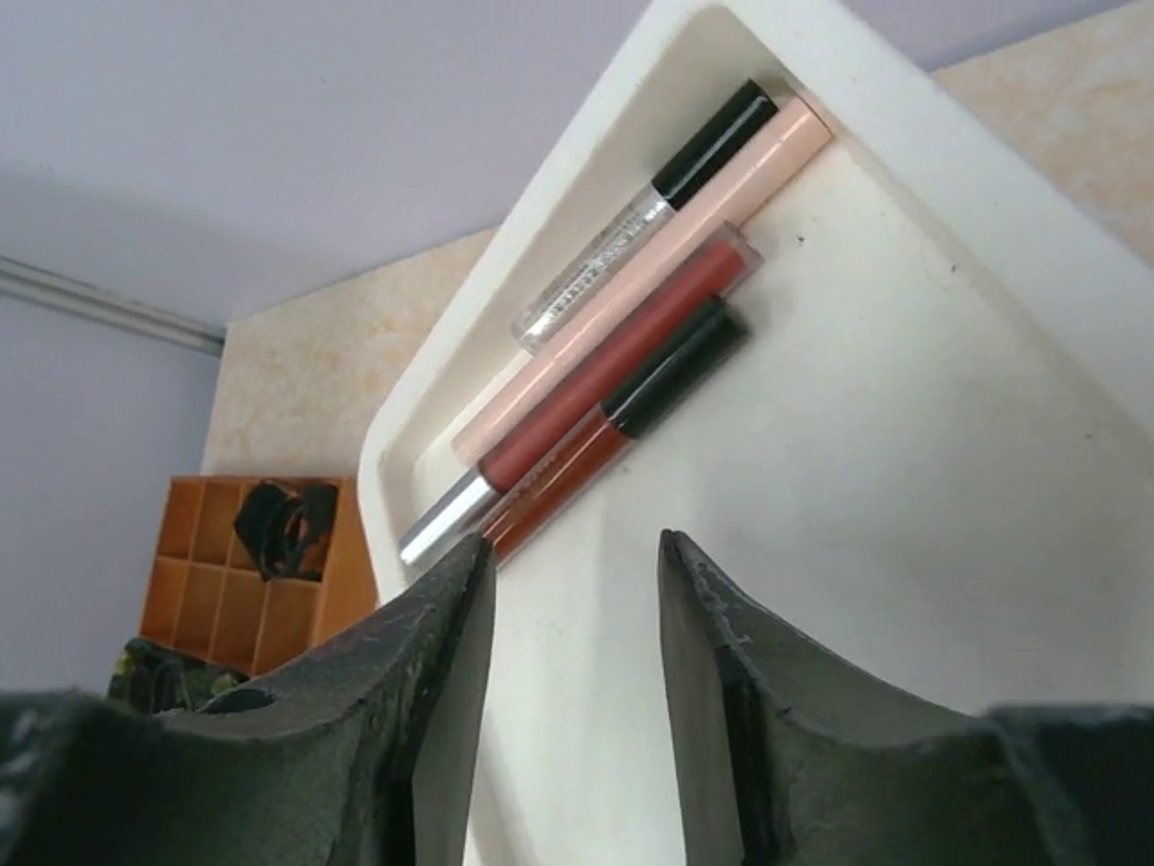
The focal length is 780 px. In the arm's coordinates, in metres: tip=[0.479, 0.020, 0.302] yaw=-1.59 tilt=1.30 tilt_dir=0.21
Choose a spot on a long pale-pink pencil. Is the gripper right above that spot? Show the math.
Long pale-pink pencil: pixel (790, 139)
Where the gripper would land: (695, 576)
Error right in the picture ~ 0.039 m
Error up in the picture ~ 0.093 m
Picture right, in the arm's axes = (cos(yaw), sin(yaw)) = (cos(-1.59), sin(-1.59)) = (-0.019, -1.000)
Picture up, in the arm's axes = (-sin(yaw), cos(yaw)) = (1.000, -0.019)
Move = error right * picture right + error up * picture up = 0.039 * (-0.019, -1.000) + 0.093 * (1.000, -0.019) = (0.092, -0.041) m
Target = tip + move = (0.479, 0.020) + (0.092, -0.041) = (0.571, -0.021) m
Length of the move = sqrt(0.092**2 + (-0.041)**2) = 0.101 m
Lined up (within 0.02 m)? 0.101 >= 0.02, so no
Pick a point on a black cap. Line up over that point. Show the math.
Black cap: pixel (716, 143)
Where the gripper would land: (695, 576)
Error right in the picture ~ 0.022 m
Error up in the picture ~ 0.099 m
Picture right, in the arm's axes = (cos(yaw), sin(yaw)) = (cos(-1.59), sin(-1.59)) = (-0.019, -1.000)
Picture up, in the arm's axes = (-sin(yaw), cos(yaw)) = (1.000, -0.019)
Move = error right * picture right + error up * picture up = 0.022 * (-0.019, -1.000) + 0.099 * (1.000, -0.019) = (0.099, -0.024) m
Target = tip + move = (0.479, 0.020) + (0.099, -0.024) = (0.578, -0.004) m
Length of the move = sqrt(0.099**2 + (-0.024)**2) = 0.102 m
Lined up before moving (within 0.02 m)? 0.102 >= 0.02, so no
